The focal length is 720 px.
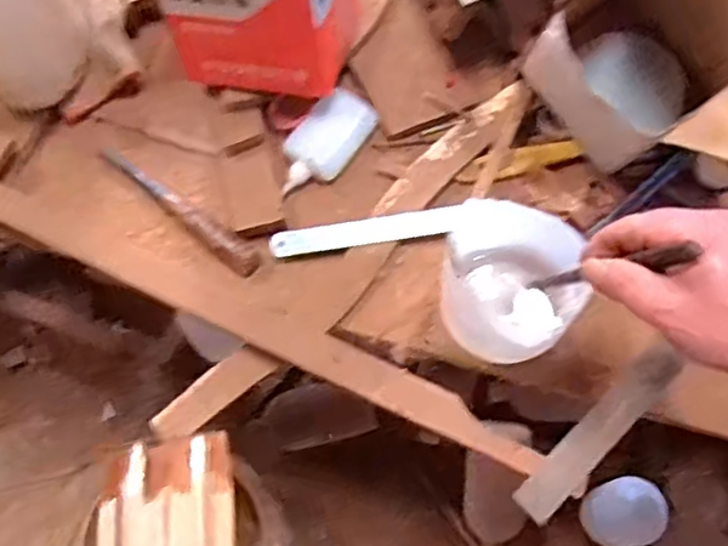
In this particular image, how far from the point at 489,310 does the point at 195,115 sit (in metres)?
0.31

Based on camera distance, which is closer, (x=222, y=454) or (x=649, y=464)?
(x=222, y=454)

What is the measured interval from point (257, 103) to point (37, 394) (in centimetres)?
89.1

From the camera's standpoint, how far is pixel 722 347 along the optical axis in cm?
34.0

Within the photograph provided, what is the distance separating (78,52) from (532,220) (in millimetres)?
401

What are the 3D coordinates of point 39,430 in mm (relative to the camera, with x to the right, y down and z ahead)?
(-552, 267, 1227)

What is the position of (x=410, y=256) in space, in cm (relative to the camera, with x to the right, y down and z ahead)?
(3.7, -1.3, 56.8)

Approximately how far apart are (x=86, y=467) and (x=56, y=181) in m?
0.79

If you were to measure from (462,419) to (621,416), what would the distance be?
4.12 inches

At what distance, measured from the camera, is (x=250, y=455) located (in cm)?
117.5

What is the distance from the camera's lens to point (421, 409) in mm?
501

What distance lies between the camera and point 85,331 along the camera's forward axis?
4.166ft

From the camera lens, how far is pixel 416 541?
1.15 meters

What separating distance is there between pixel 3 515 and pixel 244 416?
18.85 inches

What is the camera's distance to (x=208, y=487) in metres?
0.33

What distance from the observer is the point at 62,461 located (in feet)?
4.03

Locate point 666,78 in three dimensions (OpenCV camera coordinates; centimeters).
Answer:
(24.3, -15.6, 57.9)

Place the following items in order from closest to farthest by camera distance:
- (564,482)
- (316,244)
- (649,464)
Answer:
(564,482) → (316,244) → (649,464)

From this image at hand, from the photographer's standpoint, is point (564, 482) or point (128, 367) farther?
point (128, 367)

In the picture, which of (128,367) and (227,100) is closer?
(227,100)

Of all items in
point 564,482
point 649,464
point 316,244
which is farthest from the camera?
point 649,464

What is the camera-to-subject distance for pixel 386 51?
2.035 ft

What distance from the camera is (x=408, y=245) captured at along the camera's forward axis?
0.57 meters
